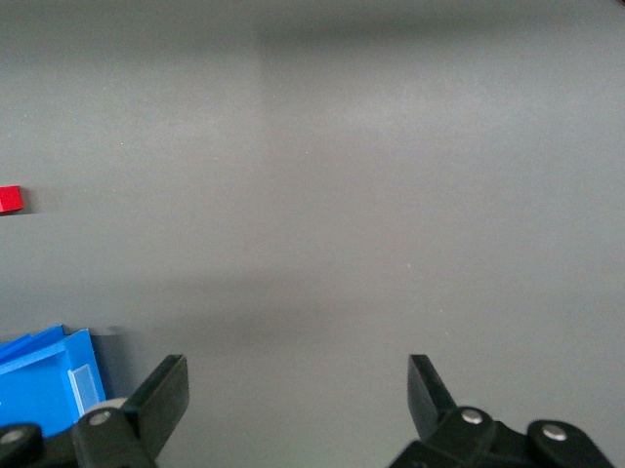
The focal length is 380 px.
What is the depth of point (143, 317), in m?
0.60
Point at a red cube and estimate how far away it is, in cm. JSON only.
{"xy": [12, 202], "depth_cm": 55.9}
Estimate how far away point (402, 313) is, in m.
0.58
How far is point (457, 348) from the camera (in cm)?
58.3
